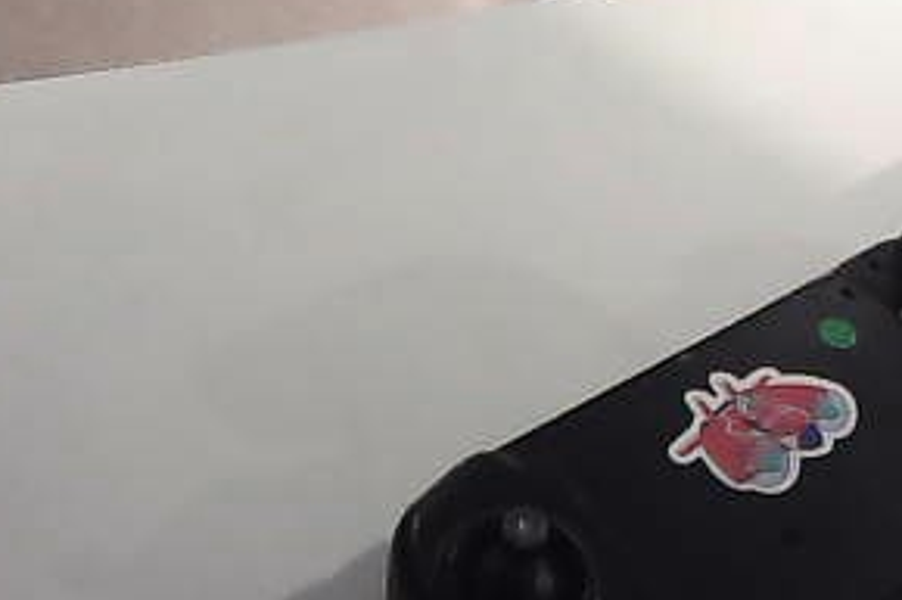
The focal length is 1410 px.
The cartoon sticker at (763, 421) has a width of 0.035m.
Relative to the camera, the cartoon sticker at (763, 421) sits at a depth of 0.346m.
